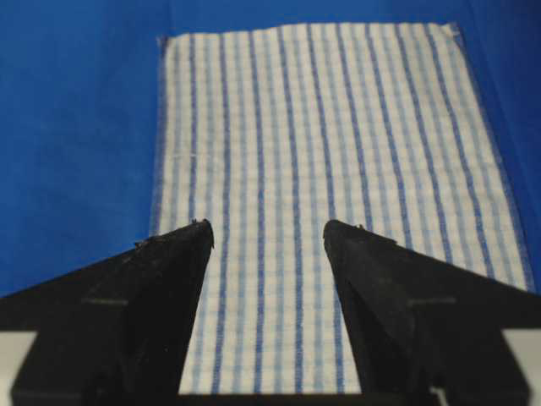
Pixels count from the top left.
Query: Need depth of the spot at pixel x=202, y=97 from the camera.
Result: 18.3 inches or so.
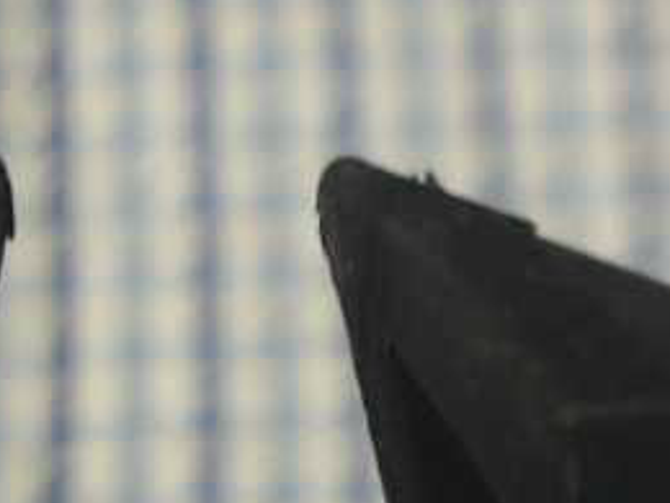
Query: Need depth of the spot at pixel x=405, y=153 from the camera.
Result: 12.5 inches or so.
